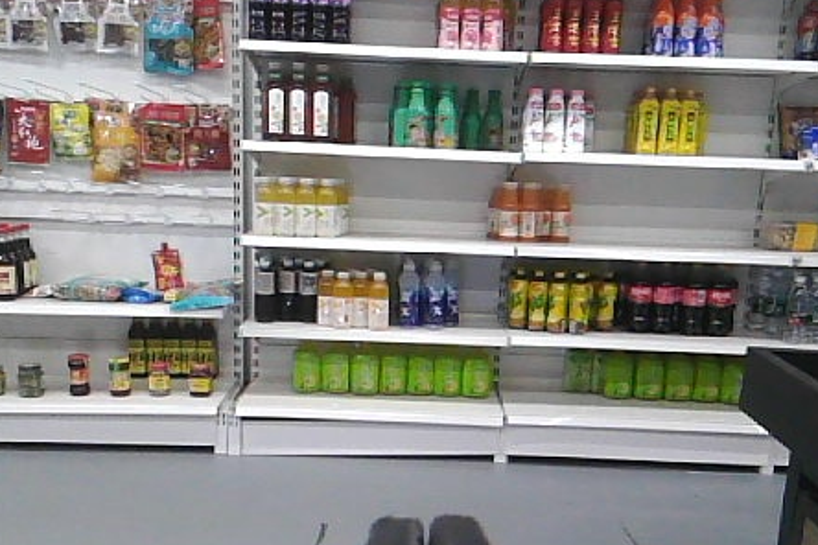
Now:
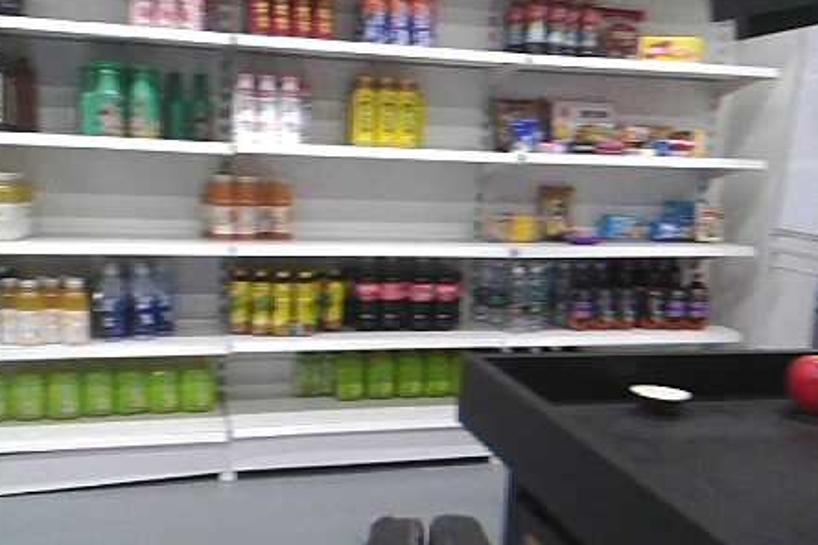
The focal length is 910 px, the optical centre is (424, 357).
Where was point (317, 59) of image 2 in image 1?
[604, 73]
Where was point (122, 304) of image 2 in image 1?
[417, 296]
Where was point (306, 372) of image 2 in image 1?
[576, 369]
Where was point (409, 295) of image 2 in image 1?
[682, 300]
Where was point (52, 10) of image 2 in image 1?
[375, 37]
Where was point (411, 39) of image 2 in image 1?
[698, 50]
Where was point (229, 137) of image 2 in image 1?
[518, 147]
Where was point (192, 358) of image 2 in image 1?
[474, 348]
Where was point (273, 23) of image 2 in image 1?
[565, 40]
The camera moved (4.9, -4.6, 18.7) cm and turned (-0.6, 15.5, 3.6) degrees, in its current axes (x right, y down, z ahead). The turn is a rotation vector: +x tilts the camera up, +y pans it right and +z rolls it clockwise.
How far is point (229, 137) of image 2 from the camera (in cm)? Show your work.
Same point in image 1: (518, 147)
Lens distortion: small
With the camera's turn undone = (518, 147) rotated by (0.6, -15.5, -3.6) degrees = (256, 137)
Disparity in x = 256 − 229 = 27 px
Pixels from centre = 256 − 424 = -168 px
Depth = (focal length × move right − pixels from centre × move ahead) / disparity = (910 × 4.9 − (-168) × 18.7) / 27 = (4459 − (-3141.6)) / 27 = 7600.6 / 27 = 281.5 cm
